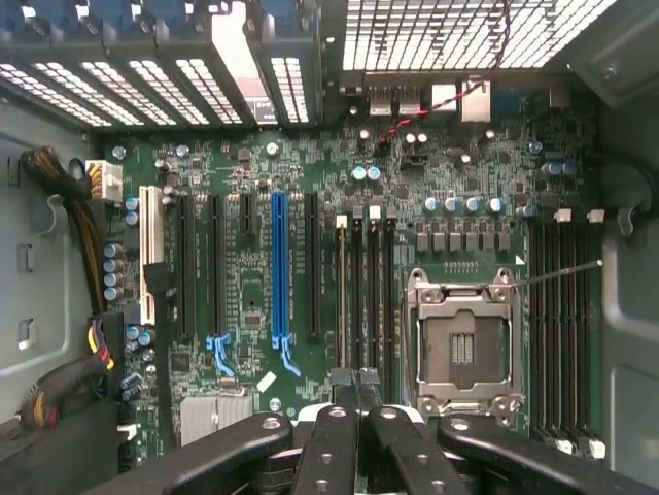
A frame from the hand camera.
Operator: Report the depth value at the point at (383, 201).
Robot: 264 millimeters.
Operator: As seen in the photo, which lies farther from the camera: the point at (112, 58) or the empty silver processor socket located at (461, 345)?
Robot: The empty silver processor socket located at (461, 345).
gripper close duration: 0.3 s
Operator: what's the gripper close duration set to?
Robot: The gripper close duration is 0.3 s.
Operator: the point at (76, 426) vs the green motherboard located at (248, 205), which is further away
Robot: The green motherboard located at (248, 205).
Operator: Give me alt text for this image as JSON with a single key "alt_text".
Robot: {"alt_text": "Top-down view inside an open computer case, with a green motherboard and a black robot gripper at the bottom edge"}
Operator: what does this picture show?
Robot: A wrist-camera view into an open desktop computer case, with a black gripper reaching in over a motherboard that has expansion slots, memory slots and a silver CPU socket.
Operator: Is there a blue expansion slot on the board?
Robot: Yes, there's a blue one.
